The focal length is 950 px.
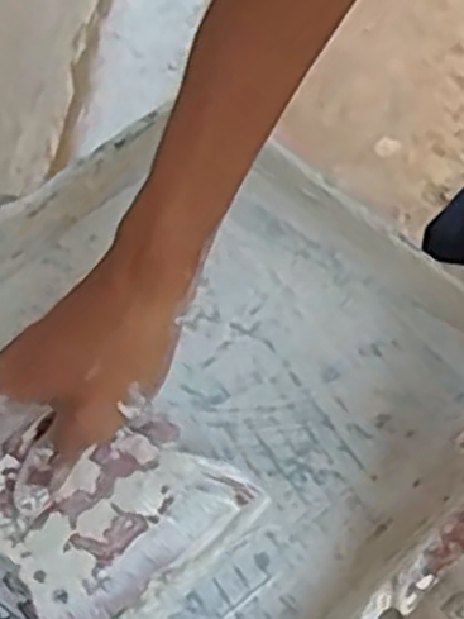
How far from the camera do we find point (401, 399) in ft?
1.683

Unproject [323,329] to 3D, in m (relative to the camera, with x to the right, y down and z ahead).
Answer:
(0.049, 0.013, 0.536)

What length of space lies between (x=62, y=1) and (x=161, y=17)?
347mm

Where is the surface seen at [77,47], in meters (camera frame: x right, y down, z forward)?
(-0.193, -0.317, 1.218)

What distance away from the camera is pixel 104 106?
136.7 centimetres

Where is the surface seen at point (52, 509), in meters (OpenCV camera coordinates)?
(-0.082, 0.091, 0.419)

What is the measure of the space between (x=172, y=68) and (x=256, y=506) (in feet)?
3.554

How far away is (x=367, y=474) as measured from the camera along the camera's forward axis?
48.5 cm

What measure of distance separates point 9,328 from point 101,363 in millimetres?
147

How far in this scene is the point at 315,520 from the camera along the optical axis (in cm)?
46.8

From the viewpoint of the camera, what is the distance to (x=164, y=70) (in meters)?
1.417

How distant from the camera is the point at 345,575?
45.4 centimetres

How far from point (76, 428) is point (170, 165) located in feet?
0.371

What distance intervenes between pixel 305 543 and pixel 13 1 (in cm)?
68.7

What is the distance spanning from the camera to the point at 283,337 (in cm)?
53.0

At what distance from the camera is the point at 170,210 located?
37.8cm

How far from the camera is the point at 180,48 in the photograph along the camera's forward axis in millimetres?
1441
